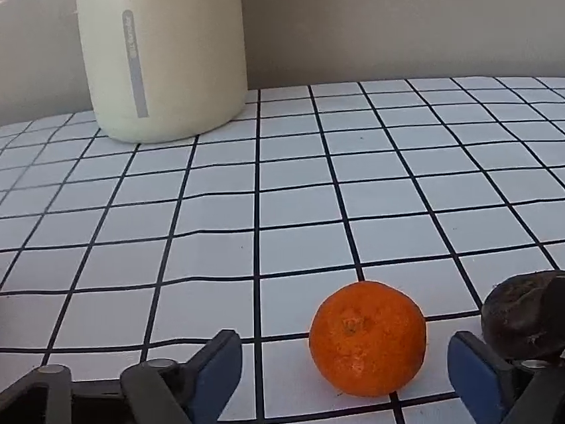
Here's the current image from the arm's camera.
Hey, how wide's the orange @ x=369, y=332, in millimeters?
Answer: ~38 mm
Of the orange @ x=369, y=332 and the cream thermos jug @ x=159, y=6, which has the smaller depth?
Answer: The orange
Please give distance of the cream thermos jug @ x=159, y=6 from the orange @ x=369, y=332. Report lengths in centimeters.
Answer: ~27.3 cm
